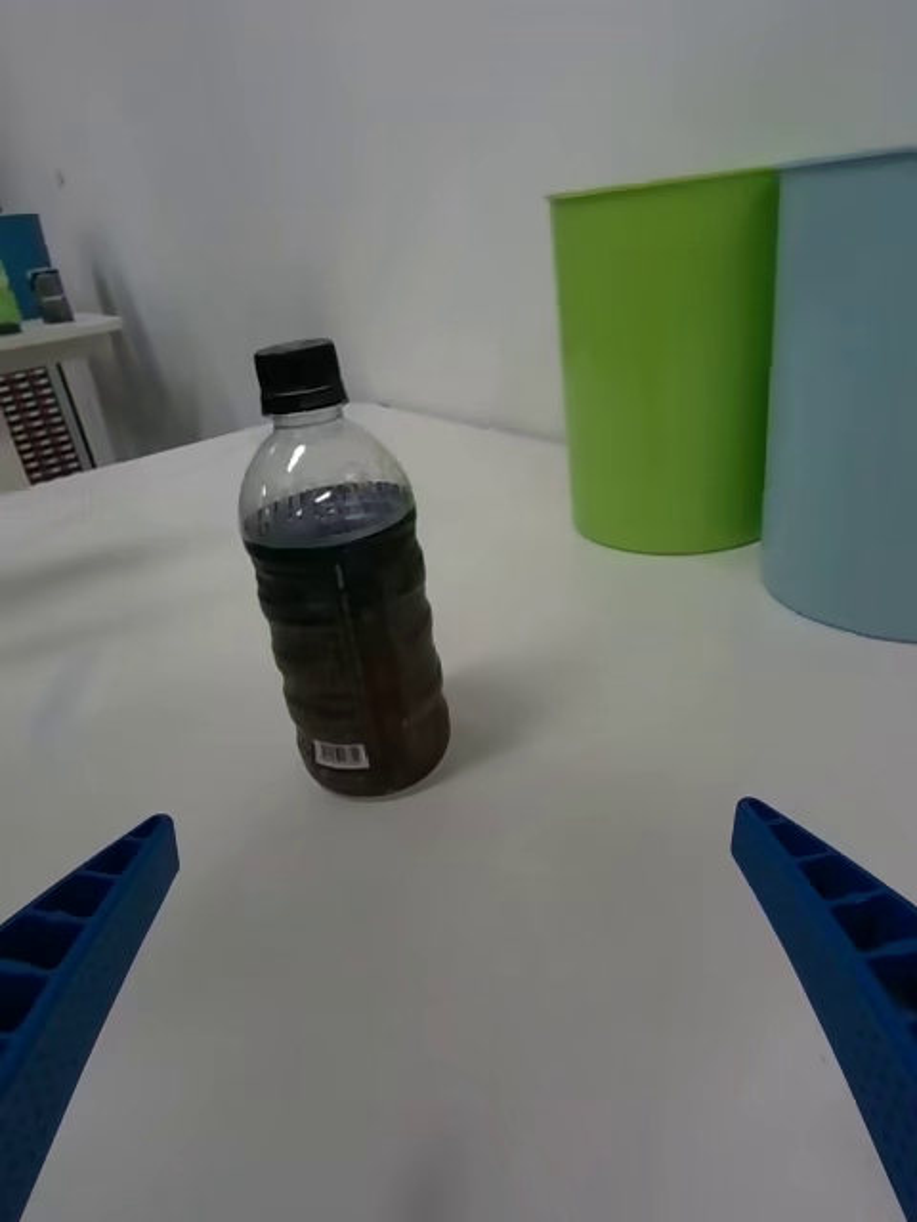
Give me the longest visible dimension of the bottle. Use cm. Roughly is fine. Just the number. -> 18
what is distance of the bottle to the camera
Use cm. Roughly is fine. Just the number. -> 28
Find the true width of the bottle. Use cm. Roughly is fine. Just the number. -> 7
